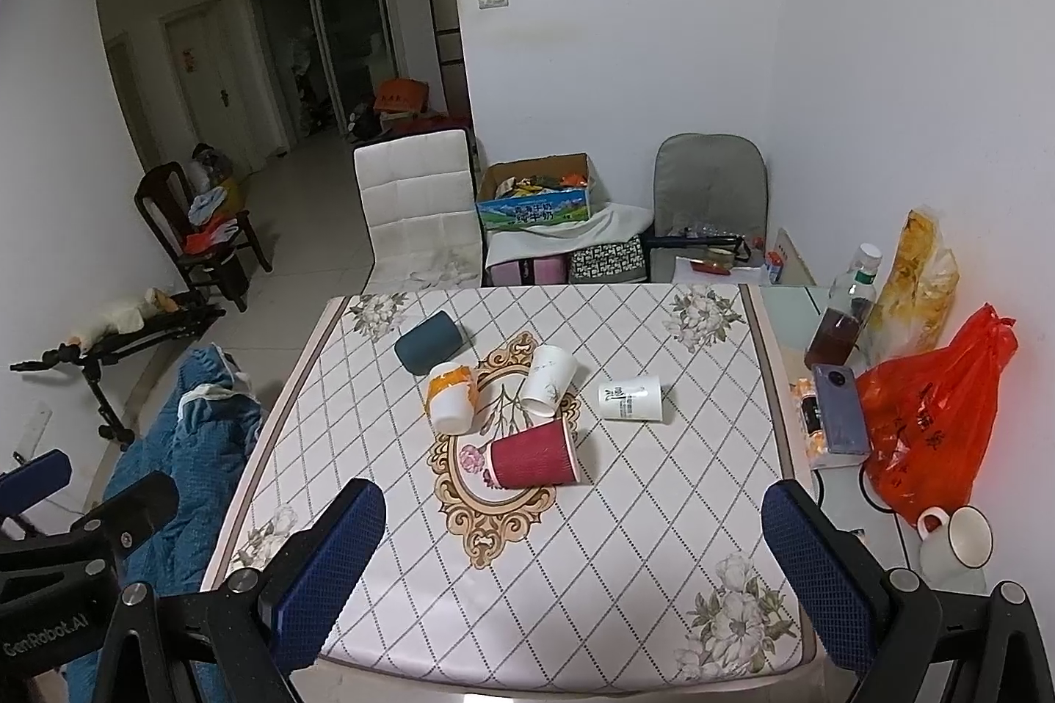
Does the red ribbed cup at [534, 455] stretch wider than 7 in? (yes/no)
No.

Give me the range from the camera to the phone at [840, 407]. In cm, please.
57.3

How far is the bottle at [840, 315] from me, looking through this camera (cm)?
62.5

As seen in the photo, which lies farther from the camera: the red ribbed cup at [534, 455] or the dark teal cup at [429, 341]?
dark teal cup

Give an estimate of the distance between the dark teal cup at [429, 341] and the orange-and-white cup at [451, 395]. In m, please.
0.138

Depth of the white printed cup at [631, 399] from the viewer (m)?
0.619

